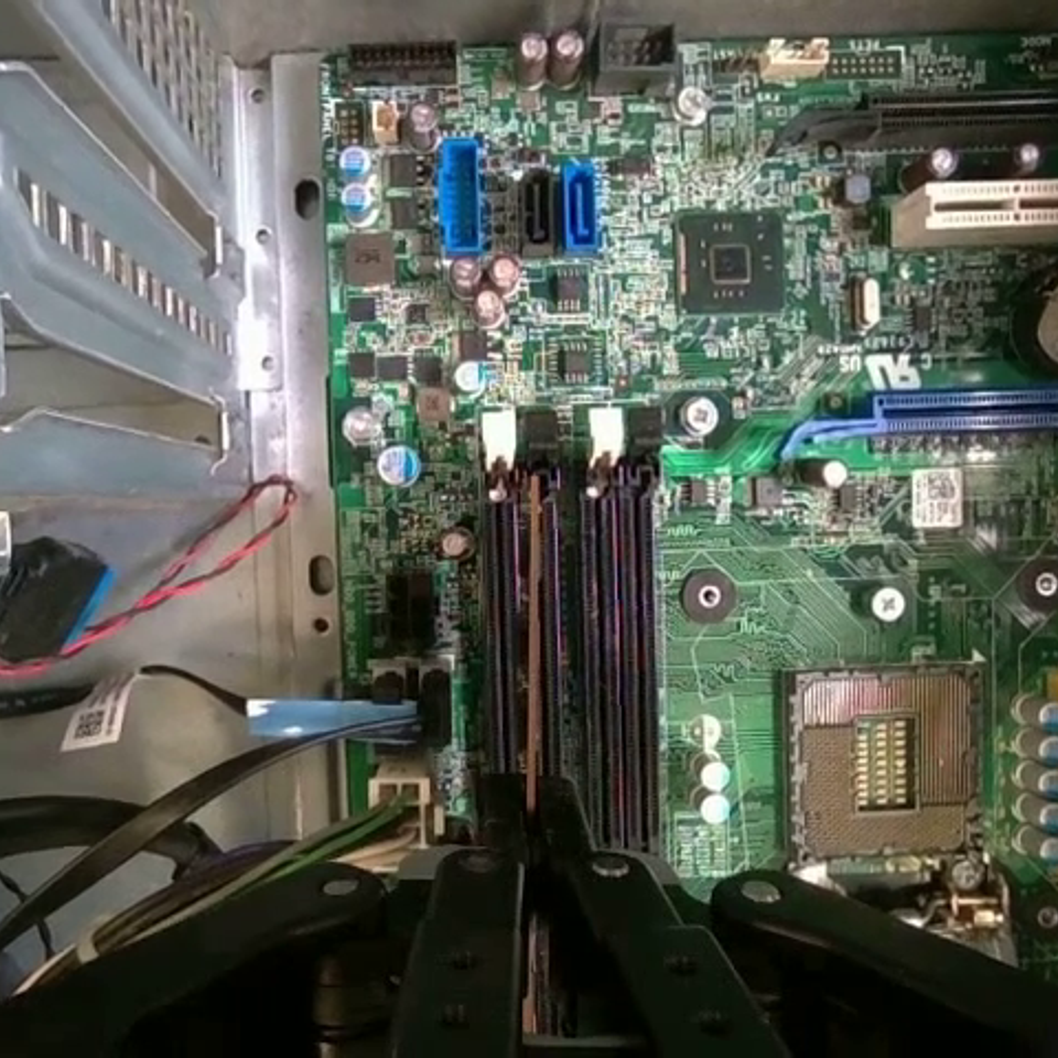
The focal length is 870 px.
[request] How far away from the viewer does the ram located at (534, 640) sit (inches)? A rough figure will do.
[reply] 7 in
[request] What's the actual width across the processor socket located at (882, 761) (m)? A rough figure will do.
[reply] 0.04 m
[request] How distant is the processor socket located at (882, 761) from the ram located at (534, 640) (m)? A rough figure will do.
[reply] 0.09 m
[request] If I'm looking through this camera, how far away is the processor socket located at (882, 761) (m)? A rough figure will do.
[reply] 0.19 m
